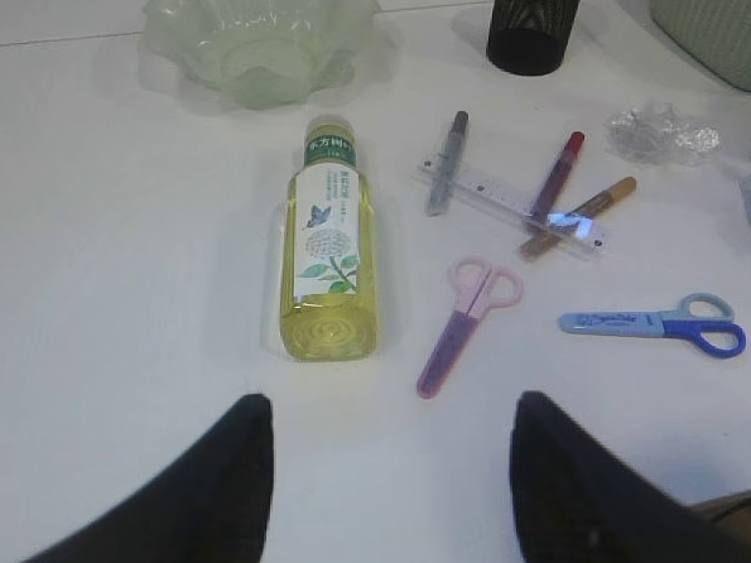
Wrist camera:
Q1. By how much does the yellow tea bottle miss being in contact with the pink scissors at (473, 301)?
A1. 1.3 inches

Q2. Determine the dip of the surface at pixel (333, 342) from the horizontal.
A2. 86 deg

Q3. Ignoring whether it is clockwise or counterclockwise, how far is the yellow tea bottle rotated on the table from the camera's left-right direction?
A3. 88 deg

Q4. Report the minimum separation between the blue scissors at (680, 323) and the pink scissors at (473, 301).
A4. 1.3 inches

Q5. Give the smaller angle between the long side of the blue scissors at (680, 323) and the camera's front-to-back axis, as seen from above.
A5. 89 deg

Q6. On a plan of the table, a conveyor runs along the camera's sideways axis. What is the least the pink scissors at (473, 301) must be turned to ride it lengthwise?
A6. 69 deg

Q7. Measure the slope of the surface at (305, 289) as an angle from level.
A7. 14 deg

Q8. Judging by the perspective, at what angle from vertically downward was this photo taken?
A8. 39 deg

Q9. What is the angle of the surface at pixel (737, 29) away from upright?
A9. 10 deg

